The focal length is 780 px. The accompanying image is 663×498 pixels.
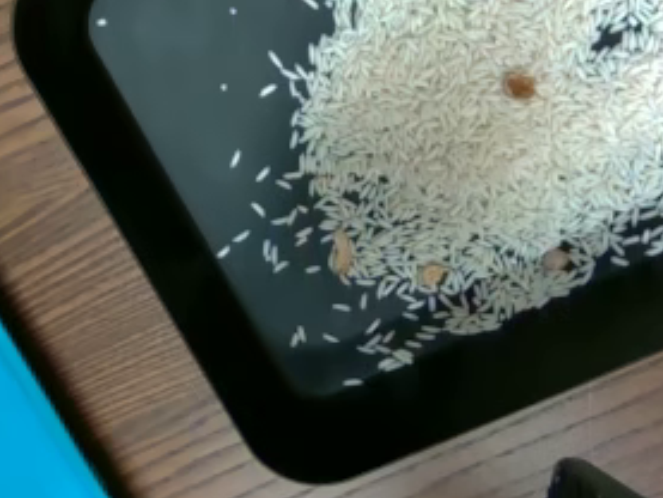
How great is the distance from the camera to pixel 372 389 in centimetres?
29.5

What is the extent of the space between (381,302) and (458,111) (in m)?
0.073

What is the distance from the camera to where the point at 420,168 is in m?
0.269

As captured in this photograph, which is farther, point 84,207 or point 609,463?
point 609,463

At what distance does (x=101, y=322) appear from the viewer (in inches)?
11.33

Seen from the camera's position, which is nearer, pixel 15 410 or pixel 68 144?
pixel 68 144

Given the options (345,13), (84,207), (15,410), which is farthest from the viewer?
(15,410)

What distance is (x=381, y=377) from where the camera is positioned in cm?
29.5

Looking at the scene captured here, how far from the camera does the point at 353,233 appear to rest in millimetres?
276

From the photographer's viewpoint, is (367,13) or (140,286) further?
(140,286)

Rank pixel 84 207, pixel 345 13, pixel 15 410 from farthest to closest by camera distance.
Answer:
pixel 15 410, pixel 84 207, pixel 345 13

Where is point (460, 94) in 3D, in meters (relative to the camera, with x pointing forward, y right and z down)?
(0.261, 0.042, -0.052)

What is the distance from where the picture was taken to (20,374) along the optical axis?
278 mm

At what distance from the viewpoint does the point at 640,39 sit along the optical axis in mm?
258

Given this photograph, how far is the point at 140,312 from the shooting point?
0.287 metres

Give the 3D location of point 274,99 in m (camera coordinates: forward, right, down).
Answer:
(0.261, -0.020, -0.051)

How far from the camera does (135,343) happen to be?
291mm

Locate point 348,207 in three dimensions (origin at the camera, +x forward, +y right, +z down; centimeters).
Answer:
(27.3, 0.5, -1.5)

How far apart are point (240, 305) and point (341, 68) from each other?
3.64 inches

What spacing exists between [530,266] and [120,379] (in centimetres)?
15.8

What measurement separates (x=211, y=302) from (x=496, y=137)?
11.5 centimetres

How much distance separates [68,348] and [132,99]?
0.329ft

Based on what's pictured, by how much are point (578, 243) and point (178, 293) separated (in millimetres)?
141
